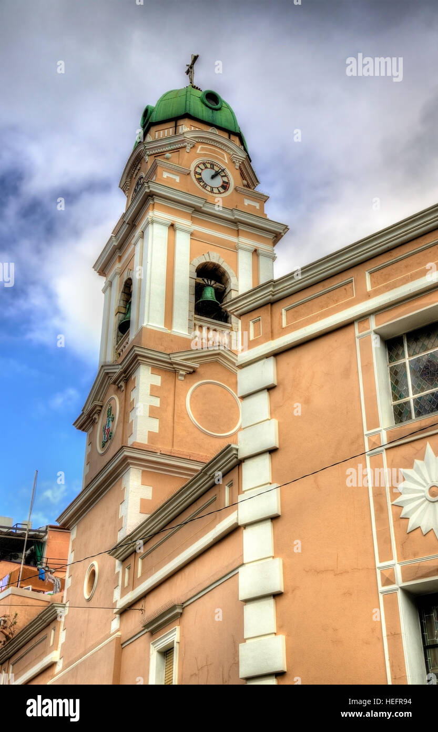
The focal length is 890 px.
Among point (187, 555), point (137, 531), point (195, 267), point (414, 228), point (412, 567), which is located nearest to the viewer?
point (412, 567)

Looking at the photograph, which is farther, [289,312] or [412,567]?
[289,312]

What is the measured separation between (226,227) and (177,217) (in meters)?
1.55

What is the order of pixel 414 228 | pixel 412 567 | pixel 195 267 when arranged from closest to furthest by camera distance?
pixel 412 567 < pixel 414 228 < pixel 195 267

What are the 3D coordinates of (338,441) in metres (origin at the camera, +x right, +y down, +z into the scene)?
(1.49, 0.94, 11.07)

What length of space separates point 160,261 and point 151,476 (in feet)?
20.5

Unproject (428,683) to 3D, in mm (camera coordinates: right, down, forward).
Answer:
(2178, 3294, 9266)

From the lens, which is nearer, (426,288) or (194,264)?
(426,288)

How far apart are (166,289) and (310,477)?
40.0 feet

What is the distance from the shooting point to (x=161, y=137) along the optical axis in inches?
1057

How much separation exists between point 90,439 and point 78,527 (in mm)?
2568

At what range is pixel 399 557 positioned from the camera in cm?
979

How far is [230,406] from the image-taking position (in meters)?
21.4

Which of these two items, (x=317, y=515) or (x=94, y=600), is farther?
(x=94, y=600)

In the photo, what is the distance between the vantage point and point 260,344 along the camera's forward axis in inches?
504

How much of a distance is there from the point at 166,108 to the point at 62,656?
1655 cm

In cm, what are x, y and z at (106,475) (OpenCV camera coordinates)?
(-252, 246, 2000)

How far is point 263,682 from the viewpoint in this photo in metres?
10.5

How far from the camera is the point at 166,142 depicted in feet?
85.8

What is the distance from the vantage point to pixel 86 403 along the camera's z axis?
2398 cm

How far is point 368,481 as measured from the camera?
10.5 metres
